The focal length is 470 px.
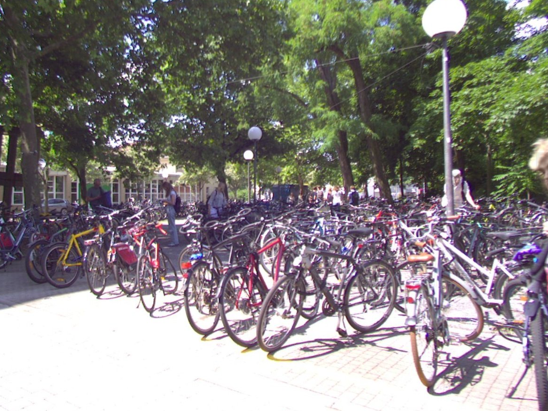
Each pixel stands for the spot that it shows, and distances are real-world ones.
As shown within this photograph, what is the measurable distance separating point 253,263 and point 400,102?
23.0m

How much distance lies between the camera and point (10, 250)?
8.55 metres

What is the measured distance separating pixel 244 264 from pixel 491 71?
552 inches

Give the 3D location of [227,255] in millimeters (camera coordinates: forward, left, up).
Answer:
(11089, 1117, -1142)

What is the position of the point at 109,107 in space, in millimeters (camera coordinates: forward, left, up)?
(18837, 6904, 4042)

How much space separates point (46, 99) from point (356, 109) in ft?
55.8

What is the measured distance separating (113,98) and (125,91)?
103cm

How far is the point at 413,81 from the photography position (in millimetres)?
25040

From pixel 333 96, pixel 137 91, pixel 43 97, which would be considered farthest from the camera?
pixel 333 96

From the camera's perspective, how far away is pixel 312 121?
31.9 m

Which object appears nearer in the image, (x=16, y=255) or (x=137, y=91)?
(x=16, y=255)

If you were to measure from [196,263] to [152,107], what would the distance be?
9834mm

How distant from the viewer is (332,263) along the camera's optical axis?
6.80 meters

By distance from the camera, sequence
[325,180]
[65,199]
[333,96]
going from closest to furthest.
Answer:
[333,96] < [65,199] < [325,180]

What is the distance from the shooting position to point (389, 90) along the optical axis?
29460mm

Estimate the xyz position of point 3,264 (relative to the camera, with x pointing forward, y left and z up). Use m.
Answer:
(7.83, 4.83, -1.05)

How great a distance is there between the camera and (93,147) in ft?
58.5

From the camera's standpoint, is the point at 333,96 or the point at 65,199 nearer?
the point at 333,96

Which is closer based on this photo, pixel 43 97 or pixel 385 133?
pixel 43 97

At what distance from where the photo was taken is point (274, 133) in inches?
1601

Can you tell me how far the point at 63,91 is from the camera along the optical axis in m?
18.5

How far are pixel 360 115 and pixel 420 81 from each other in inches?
162

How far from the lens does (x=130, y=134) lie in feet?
58.8
